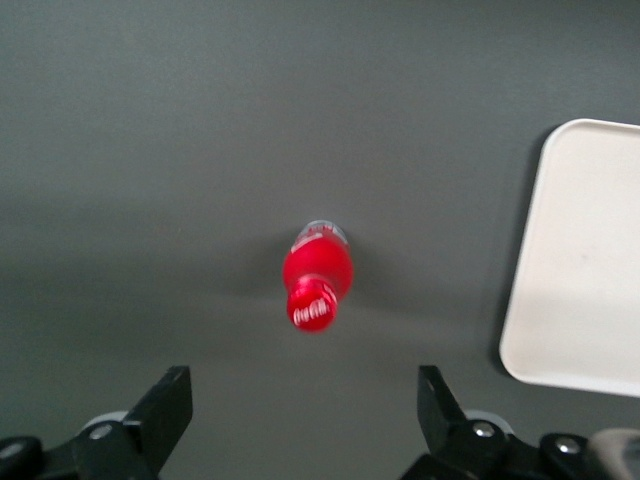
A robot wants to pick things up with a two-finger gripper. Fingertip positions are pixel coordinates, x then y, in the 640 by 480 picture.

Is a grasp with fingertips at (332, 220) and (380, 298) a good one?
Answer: No

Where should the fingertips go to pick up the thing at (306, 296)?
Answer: [[274, 282], [351, 284]]

